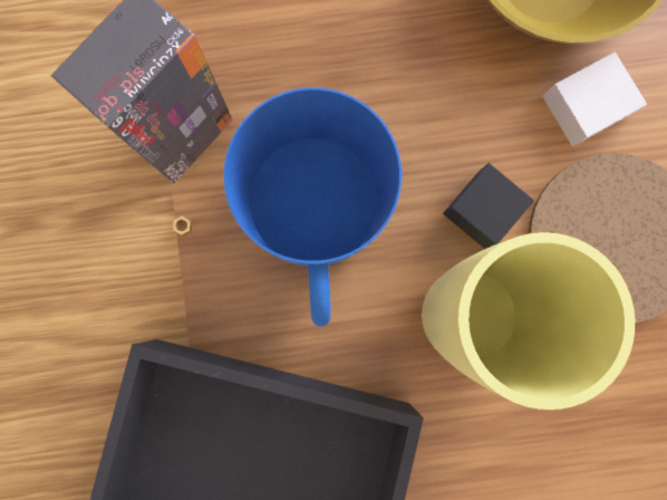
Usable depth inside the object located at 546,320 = 10.1 cm
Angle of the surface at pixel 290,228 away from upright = 90 deg
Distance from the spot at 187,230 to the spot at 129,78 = 10.9 cm
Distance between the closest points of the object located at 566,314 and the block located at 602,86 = 8.8 cm
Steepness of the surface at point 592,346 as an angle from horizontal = 89 deg
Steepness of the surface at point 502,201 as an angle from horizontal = 0 deg
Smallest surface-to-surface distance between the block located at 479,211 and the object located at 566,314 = 1.0 cm
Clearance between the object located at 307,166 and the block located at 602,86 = 11.2 cm
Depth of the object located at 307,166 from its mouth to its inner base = 6.4 cm
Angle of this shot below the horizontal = 84 deg
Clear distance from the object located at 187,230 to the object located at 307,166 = 3.5 cm
